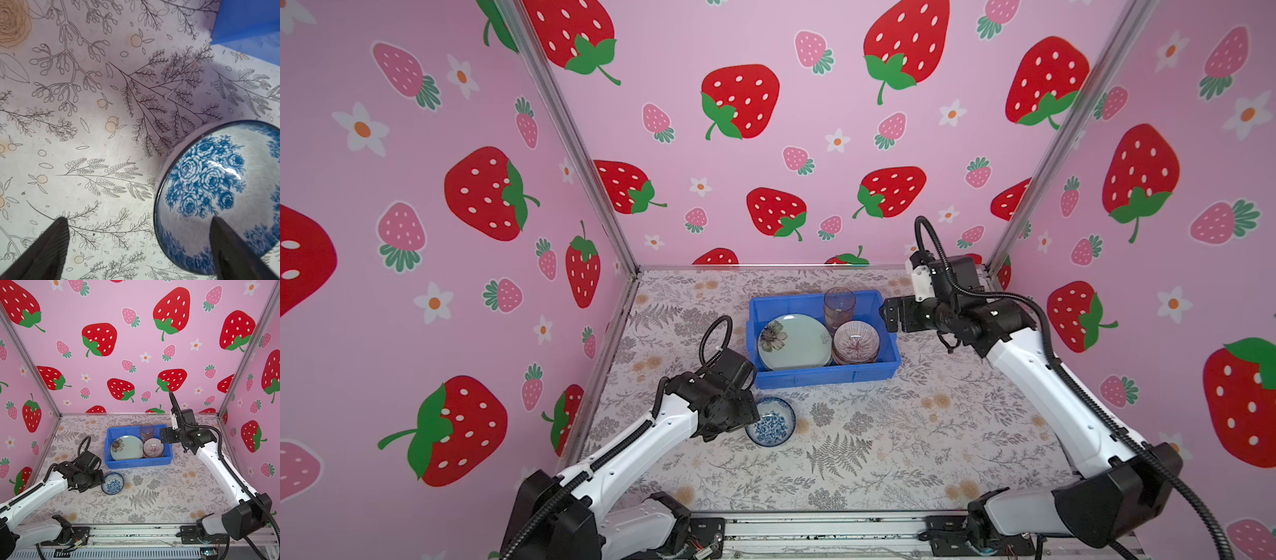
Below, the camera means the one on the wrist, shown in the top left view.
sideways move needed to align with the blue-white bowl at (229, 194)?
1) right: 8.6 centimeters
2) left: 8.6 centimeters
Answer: 1) right: 8.6 centimeters
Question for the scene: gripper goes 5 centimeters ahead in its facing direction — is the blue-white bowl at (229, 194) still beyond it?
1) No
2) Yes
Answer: 2) Yes
